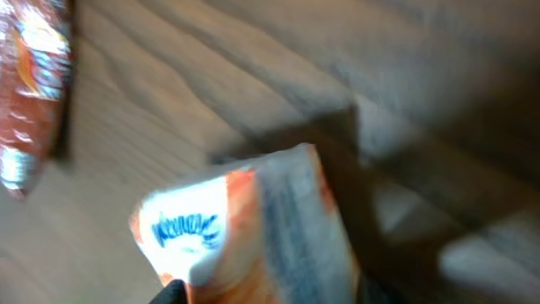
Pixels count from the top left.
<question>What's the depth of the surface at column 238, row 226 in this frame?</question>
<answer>8.2 cm</answer>
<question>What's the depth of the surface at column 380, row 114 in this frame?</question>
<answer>8.7 cm</answer>
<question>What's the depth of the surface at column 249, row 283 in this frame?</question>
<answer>8.3 cm</answer>
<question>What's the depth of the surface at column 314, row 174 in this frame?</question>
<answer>9.4 cm</answer>
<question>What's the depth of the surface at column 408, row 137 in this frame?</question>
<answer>8.4 cm</answer>
